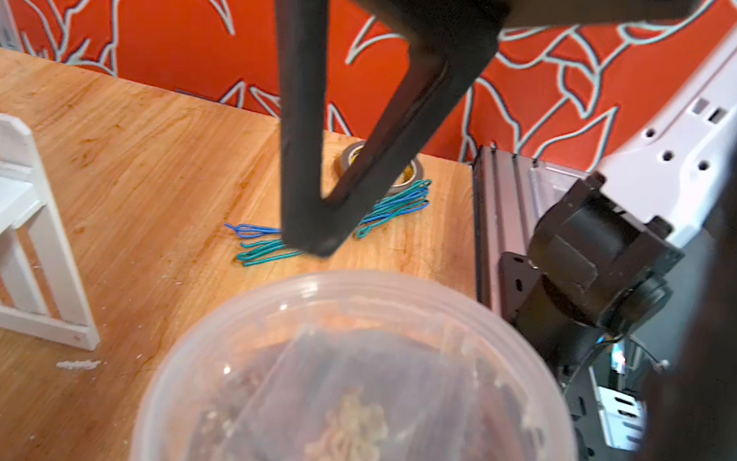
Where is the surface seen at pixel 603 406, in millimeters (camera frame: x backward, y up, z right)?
(-360, -132, 187)

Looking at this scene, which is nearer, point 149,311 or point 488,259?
point 149,311

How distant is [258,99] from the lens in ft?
2.165

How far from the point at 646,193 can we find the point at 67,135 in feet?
1.827

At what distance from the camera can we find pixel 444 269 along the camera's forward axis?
17.47 inches

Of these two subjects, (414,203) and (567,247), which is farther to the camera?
(414,203)

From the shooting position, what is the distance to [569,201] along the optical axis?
0.317m

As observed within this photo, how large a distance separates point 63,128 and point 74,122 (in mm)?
16

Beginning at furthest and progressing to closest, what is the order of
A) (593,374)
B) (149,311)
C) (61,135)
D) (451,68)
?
(61,135) → (593,374) → (149,311) → (451,68)

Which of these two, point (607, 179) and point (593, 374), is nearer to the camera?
point (607, 179)

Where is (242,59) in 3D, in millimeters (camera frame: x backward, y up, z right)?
(-631, 230, -182)

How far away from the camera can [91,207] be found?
41.1 centimetres

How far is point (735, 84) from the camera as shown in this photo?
0.263 meters

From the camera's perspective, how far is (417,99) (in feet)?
0.380

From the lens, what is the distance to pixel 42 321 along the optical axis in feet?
0.968

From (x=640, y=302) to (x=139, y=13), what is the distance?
68.4 cm

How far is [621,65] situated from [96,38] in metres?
0.729

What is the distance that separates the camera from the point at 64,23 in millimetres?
644

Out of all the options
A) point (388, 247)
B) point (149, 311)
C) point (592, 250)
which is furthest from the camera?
point (388, 247)

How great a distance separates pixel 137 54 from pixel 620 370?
0.720 metres

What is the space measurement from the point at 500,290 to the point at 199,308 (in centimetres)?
27.7

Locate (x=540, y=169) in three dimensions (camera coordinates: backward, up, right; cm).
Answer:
(-61.7, 7.7, 23.3)

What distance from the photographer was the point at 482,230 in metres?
0.505
